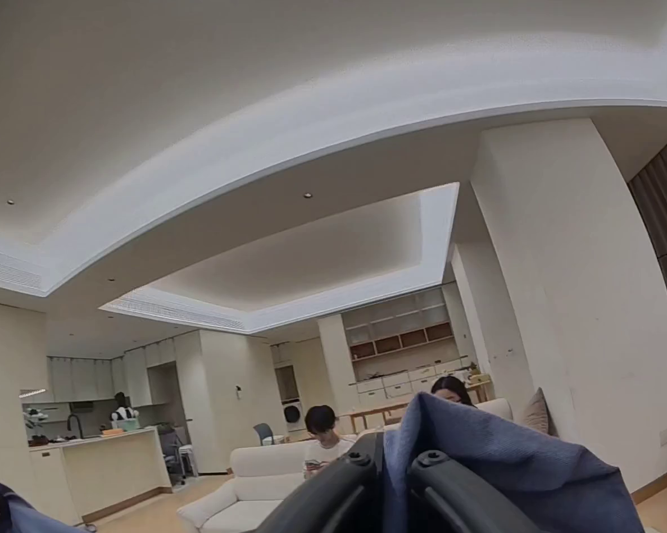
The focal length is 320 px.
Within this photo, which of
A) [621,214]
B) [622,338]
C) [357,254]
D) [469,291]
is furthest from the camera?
[357,254]

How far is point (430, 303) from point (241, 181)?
4.019 m

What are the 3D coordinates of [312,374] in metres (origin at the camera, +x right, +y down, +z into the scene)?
(-0.421, 1.975, 5.668)

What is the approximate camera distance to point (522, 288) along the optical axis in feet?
5.283

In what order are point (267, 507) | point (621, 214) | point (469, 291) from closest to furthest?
point (621, 214), point (267, 507), point (469, 291)

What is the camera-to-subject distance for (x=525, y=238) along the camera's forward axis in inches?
56.13

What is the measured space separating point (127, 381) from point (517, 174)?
6.854m

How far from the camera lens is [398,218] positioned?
133.10 inches

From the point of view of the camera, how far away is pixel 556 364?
1.293 metres

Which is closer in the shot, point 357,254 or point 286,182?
point 286,182

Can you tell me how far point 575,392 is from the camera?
1139 millimetres

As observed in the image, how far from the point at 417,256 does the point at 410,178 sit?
271.5 cm

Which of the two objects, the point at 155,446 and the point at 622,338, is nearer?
the point at 622,338

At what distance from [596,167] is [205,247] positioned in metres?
2.775

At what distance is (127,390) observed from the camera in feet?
17.048

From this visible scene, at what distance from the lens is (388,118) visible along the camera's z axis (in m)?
1.711

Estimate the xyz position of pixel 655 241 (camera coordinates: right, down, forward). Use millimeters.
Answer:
(3289, -392, 2153)

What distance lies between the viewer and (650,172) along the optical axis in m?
2.016

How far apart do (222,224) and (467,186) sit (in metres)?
1.848

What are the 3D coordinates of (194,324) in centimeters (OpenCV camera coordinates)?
(-215.7, 82.6, 462.8)

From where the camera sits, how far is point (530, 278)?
4.845ft

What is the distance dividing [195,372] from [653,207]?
21.471 feet
